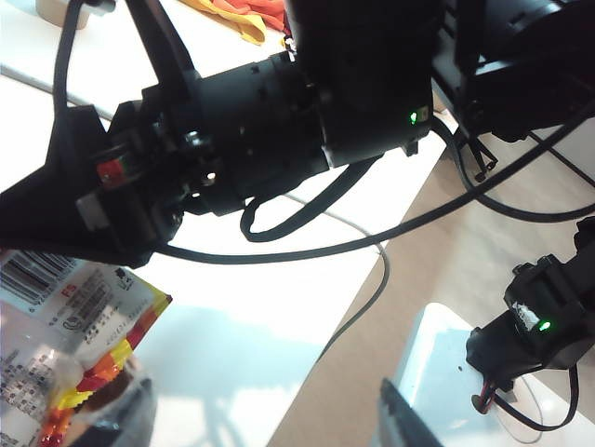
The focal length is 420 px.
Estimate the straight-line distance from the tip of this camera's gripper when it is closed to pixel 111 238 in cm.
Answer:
9.4

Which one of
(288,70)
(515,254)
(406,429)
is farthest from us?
(515,254)

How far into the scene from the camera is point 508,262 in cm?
239.2

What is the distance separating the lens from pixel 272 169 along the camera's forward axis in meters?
0.17

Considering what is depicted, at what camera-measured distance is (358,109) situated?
0.17m

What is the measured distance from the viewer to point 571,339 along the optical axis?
0.37m

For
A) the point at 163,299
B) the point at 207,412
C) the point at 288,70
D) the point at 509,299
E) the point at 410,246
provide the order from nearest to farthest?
the point at 288,70, the point at 163,299, the point at 207,412, the point at 509,299, the point at 410,246

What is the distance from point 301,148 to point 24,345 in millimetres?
138

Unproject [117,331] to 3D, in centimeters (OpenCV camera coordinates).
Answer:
(-9.4, 5.3, 21.1)

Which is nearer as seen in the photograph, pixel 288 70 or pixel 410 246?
pixel 288 70

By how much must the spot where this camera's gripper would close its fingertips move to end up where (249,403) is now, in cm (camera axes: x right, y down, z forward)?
(-3.1, 9.0, 20.9)

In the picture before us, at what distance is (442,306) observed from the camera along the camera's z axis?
0.52m

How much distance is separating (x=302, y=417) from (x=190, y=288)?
0.97 m

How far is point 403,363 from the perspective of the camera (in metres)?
0.46

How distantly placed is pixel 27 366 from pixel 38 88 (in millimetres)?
330

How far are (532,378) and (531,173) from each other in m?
3.62

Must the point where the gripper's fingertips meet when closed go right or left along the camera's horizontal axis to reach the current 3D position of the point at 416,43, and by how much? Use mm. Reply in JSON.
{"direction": "right", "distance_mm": 48}

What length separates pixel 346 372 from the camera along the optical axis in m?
1.34

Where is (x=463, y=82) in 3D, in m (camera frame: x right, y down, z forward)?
(0.058, -0.053, 0.157)

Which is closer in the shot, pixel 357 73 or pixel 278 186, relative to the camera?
pixel 357 73

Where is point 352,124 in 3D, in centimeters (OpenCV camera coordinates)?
(1.9, -4.0, 16.9)

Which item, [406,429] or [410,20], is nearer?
[406,429]

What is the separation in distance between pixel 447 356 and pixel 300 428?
32.19 inches

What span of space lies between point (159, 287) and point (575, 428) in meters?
0.49

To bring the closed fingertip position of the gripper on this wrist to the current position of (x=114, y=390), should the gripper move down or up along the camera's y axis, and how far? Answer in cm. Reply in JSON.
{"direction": "down", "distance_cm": 5.6}

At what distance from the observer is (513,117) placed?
166mm

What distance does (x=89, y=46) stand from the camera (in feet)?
1.59
